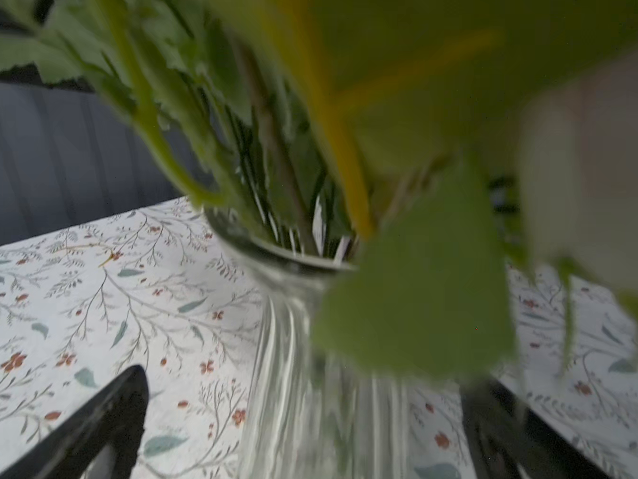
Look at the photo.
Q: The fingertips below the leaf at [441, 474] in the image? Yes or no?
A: No
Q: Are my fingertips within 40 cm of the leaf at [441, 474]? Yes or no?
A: Yes
